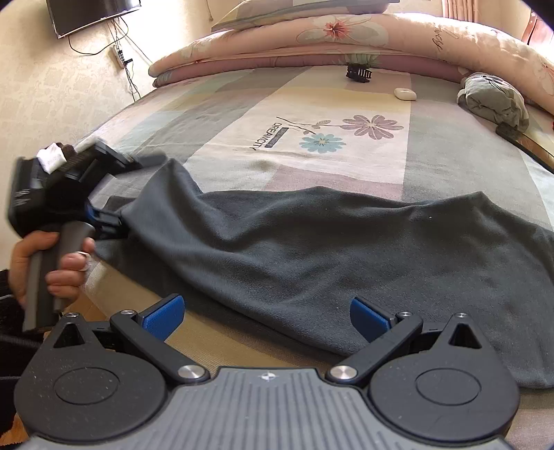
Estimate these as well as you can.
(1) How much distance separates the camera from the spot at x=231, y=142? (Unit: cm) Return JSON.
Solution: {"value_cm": 43.9}
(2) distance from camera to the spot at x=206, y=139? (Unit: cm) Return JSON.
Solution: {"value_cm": 46.8}
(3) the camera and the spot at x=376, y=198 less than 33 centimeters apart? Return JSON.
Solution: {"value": true}
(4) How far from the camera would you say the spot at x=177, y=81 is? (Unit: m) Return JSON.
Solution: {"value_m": 1.075}
